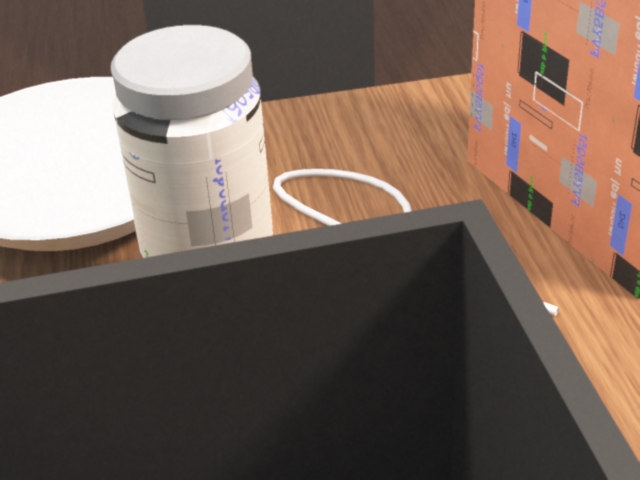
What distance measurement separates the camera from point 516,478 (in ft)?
1.02

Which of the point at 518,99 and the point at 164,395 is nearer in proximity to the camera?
the point at 164,395

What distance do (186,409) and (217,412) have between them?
0.01 m

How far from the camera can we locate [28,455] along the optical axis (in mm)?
338

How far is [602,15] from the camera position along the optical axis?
490mm

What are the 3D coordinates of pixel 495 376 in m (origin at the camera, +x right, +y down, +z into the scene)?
(0.052, 0.041, 0.314)

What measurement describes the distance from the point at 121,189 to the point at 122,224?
84 mm

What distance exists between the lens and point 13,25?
227.2 cm

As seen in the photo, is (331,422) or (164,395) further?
(331,422)

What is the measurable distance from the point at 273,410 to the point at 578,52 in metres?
0.26

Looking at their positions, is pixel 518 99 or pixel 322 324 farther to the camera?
pixel 518 99

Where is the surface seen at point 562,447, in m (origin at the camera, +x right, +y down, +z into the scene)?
(0.062, 0.053, 0.267)

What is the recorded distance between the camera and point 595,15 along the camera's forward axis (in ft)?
1.62

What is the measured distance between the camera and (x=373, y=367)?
1.145 feet

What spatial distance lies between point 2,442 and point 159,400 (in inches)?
1.99

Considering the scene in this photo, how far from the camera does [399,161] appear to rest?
64.8cm

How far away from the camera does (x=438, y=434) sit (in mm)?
377
